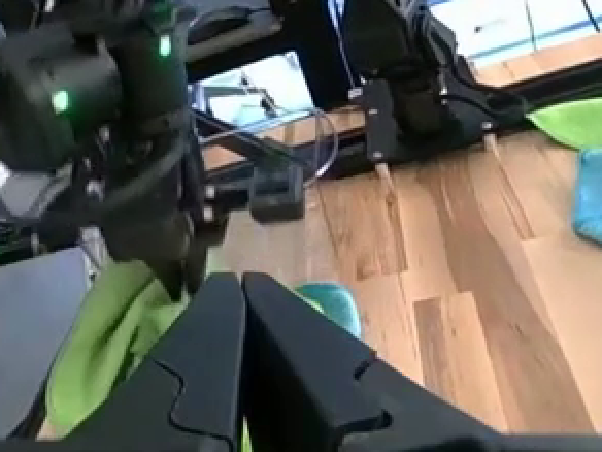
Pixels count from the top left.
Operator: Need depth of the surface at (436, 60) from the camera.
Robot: 26.8 in
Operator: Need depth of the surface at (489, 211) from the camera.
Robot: 24.3 in
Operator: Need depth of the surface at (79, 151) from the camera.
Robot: 14.4 in
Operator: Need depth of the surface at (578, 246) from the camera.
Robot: 21.6 in
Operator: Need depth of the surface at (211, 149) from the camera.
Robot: 32.6 in
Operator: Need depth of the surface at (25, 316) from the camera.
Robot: 96.5 in
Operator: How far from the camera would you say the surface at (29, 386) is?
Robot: 81.9 in
